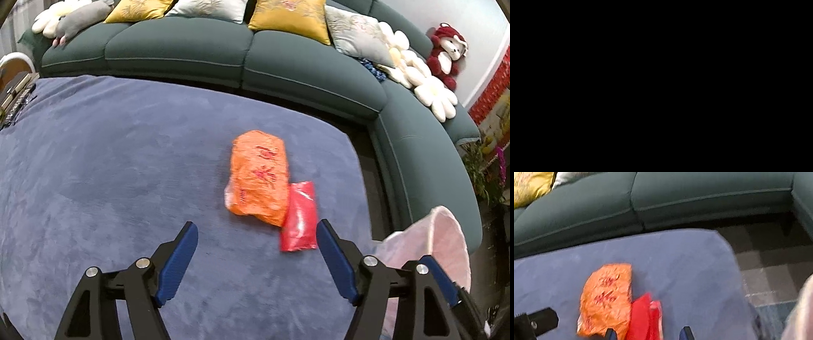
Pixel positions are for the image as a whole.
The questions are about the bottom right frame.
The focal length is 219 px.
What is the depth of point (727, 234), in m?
1.056
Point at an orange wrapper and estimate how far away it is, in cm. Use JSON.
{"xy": [607, 298], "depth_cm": 31.8}
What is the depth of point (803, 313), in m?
0.148
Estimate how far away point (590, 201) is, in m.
0.889
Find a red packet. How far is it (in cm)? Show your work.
Location: (645, 334)
Endpoints: (628, 329), (662, 327)
Size in the image = √((662 - 628)² + (329 - 327)²) = 34 px
Physical size ≈ 4.4 cm
Depth = focal length × physical size / size in the image = 219 × 4.4 / 34 = 28.3 cm
